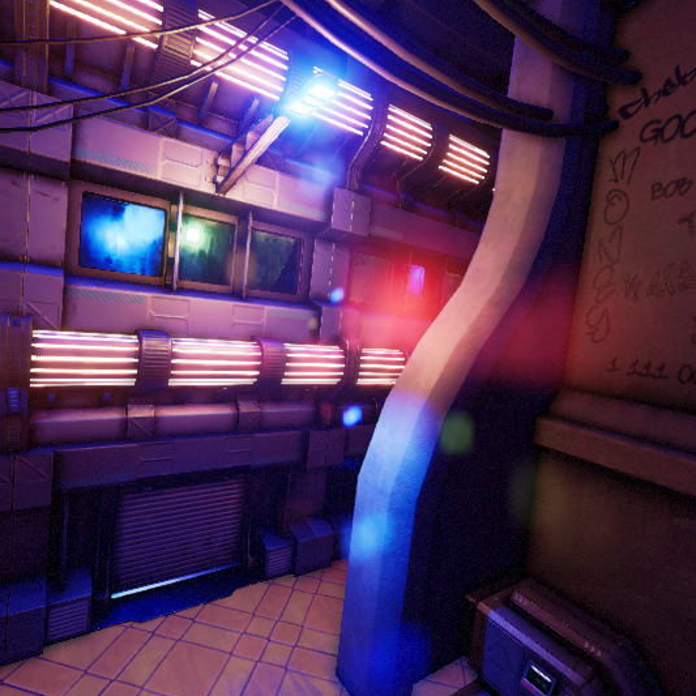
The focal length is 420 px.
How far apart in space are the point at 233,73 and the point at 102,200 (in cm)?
278

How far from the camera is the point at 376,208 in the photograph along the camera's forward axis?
28.2ft

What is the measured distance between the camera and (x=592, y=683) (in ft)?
16.8

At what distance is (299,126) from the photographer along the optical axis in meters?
7.43

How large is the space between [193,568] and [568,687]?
20.6ft

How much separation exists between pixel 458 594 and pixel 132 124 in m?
8.77

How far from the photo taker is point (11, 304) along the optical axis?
5317 mm

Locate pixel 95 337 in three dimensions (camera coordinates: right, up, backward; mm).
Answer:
(-3440, 142, -5660)

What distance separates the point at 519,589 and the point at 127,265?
803 cm

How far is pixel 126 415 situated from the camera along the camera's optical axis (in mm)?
6660

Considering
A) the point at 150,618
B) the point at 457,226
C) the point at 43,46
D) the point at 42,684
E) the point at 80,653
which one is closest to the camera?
the point at 43,46

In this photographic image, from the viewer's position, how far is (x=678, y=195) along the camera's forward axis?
635 cm

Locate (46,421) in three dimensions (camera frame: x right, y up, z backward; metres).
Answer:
(-4.40, -1.07, -6.05)

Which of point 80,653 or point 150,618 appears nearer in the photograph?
point 80,653

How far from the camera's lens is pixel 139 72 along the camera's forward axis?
6073mm

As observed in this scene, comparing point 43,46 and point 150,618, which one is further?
point 150,618

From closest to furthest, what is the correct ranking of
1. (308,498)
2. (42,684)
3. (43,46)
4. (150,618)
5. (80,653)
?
(43,46)
(42,684)
(80,653)
(150,618)
(308,498)

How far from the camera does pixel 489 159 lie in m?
9.55

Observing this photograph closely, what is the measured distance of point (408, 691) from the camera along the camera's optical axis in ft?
19.0

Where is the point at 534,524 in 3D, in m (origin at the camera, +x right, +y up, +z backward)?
(3.33, -3.15, -7.50)

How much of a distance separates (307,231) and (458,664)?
26.1 ft

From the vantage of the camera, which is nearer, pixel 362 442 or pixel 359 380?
pixel 359 380

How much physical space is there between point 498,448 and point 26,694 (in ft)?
24.0
